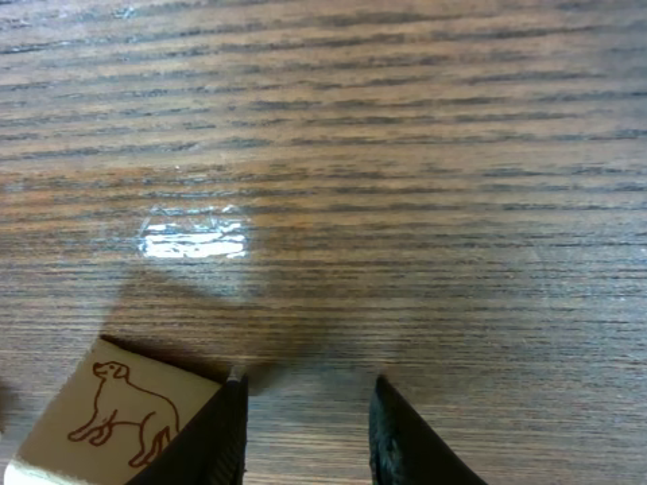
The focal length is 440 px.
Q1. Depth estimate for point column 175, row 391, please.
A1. Approx. 0.09 m

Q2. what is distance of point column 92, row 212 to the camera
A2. Approx. 0.08 m

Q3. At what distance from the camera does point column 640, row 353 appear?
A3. Approx. 0.08 m

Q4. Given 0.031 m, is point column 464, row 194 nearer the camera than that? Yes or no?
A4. No

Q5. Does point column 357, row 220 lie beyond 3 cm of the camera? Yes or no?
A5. Yes

